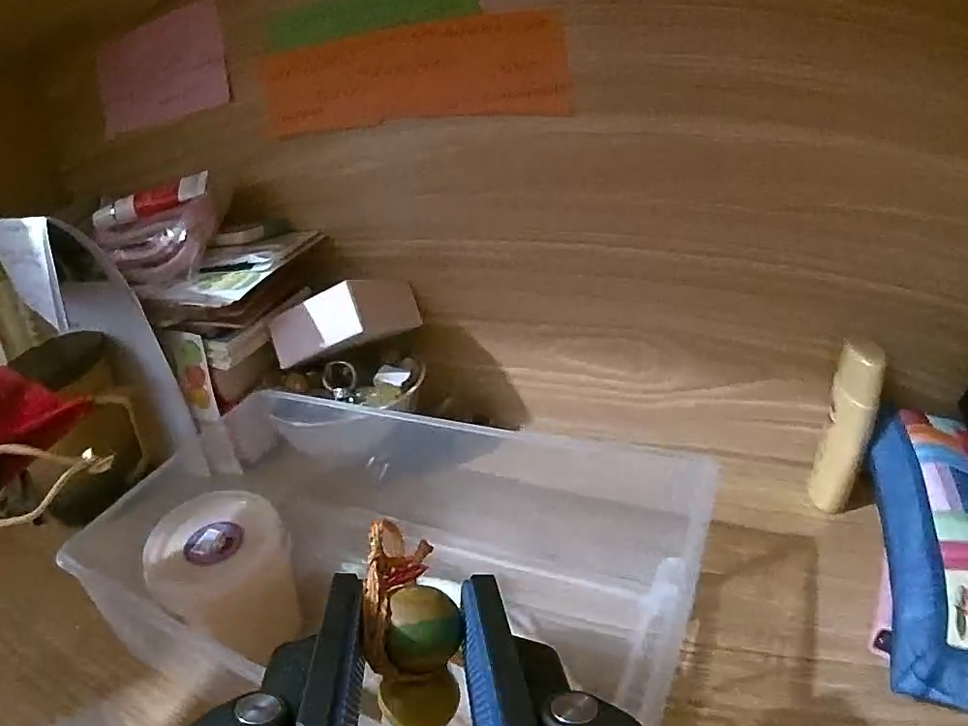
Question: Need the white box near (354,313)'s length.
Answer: 9.6 cm

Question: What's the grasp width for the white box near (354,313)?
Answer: 3.8 cm

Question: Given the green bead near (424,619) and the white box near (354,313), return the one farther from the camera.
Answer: the white box

